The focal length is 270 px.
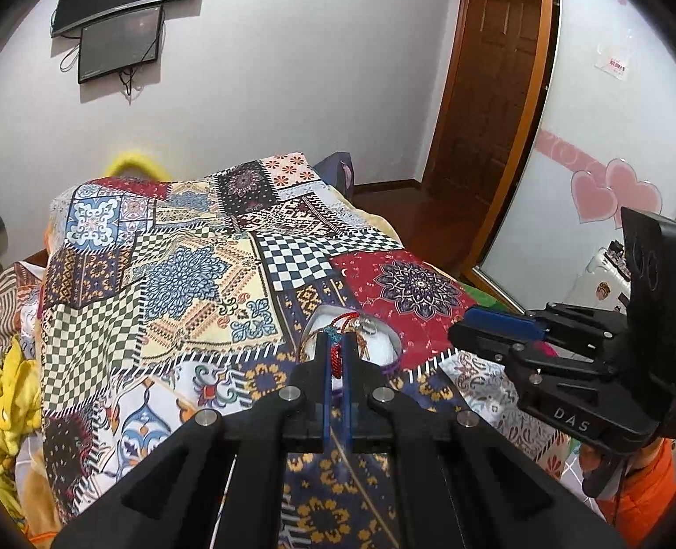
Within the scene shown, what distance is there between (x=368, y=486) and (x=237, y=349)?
0.184m

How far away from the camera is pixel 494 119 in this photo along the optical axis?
1.334 m

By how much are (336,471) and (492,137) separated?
1.915m

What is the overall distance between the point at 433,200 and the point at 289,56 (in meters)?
1.531

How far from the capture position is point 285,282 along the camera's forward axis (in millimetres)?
337

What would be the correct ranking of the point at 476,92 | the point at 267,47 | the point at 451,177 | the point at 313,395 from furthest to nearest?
the point at 451,177 > the point at 476,92 > the point at 267,47 > the point at 313,395

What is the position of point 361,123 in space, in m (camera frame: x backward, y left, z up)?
(-1.539, -0.152, 0.964)

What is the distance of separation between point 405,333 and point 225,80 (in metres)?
1.333

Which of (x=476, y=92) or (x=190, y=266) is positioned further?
(x=476, y=92)

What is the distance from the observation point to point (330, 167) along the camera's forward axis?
140.7cm

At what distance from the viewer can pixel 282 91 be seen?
1.147 m

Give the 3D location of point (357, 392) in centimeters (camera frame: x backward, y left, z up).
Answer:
(-8.3, -0.6, -3.9)

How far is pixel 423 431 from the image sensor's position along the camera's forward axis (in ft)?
0.201

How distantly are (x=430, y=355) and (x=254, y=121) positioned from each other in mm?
1372

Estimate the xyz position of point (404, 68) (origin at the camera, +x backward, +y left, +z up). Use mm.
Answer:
(-1383, -440, 1371)

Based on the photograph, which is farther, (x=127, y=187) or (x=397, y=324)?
(x=127, y=187)

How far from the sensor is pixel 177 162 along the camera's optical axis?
42.60 inches

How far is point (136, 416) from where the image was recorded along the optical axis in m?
0.156

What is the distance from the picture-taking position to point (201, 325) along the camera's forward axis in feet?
0.855

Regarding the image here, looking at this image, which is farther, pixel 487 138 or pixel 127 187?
pixel 487 138

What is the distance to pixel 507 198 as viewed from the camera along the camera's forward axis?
3.191 feet

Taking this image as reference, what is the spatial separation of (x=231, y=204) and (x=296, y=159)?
242 millimetres

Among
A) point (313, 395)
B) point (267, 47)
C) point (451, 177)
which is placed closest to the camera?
point (313, 395)
